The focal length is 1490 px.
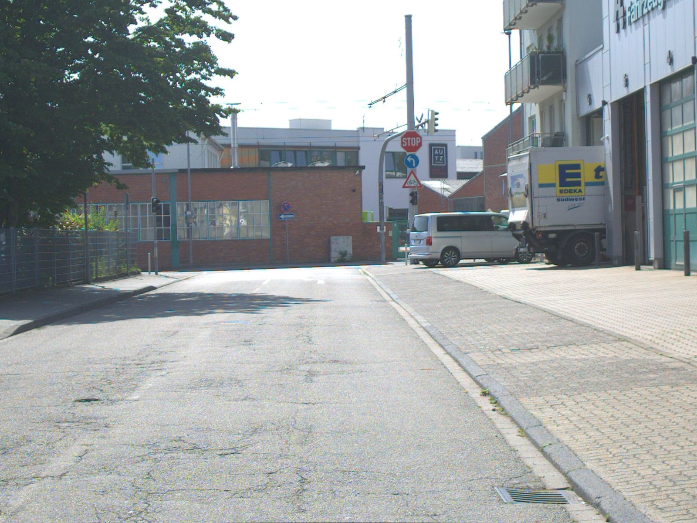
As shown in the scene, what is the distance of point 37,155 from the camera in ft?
115

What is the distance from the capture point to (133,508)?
8362 millimetres

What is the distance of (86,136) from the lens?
115 feet

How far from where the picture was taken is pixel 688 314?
21.6 meters

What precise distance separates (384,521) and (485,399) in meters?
5.85

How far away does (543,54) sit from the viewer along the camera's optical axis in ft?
164

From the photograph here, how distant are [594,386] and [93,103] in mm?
22915

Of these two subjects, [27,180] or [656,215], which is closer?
[27,180]

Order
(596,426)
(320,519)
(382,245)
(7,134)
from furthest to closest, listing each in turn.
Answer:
(382,245)
(7,134)
(596,426)
(320,519)

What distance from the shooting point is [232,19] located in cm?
3934

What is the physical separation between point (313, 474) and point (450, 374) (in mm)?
6556

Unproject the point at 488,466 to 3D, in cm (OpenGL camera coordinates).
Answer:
(93, -136, -994)

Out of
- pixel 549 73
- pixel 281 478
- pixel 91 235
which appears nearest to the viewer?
pixel 281 478

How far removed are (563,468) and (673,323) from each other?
35.4ft

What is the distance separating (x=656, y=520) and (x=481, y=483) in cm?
163

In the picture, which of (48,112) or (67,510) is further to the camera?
(48,112)

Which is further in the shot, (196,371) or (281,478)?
(196,371)

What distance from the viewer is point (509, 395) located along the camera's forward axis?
44.5ft

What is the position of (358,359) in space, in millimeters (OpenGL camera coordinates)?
(115, -1159, -17710)

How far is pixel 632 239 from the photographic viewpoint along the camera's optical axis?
143ft

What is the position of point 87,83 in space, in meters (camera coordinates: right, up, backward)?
(-6.37, 4.30, -36.30)

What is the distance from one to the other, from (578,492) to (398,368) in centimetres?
781

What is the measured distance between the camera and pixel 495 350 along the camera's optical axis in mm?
18362
